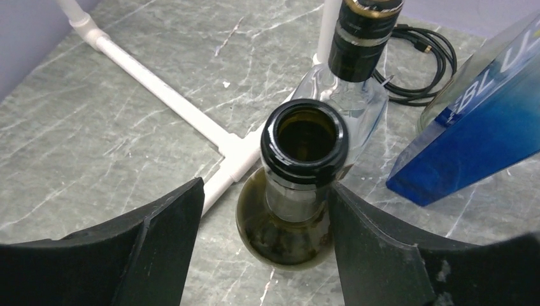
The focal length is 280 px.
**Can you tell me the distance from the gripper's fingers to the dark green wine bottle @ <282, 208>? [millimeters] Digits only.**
19

